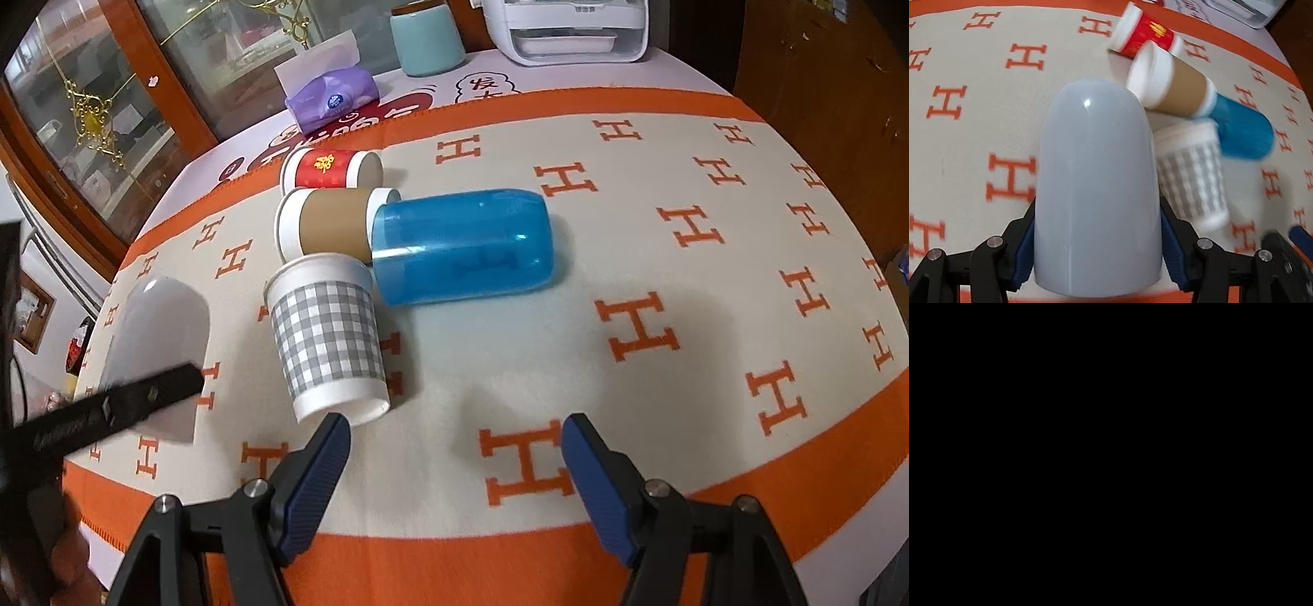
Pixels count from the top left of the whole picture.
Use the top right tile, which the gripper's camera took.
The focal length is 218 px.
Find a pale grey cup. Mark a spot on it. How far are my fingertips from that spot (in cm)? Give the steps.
Where the fingertips would meet: pixel (1096, 202), depth ≈ 13.1 cm
Pale grey cup: pixel (1096, 189), depth ≈ 8.1 cm
Forward = object depth - fingertip depth = 8.1 - 13.1 = -5.0 cm
Right of the fingertips ≈ 0.0 cm
Down from the fingertips ≈ -1.9 cm
Distance = √(forward² + right² + down²) = √((-5.0)² + 0.0² + (-1.9)²) = 5.3 cm
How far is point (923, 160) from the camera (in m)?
0.165
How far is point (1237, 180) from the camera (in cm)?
23.0
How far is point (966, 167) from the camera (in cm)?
17.5
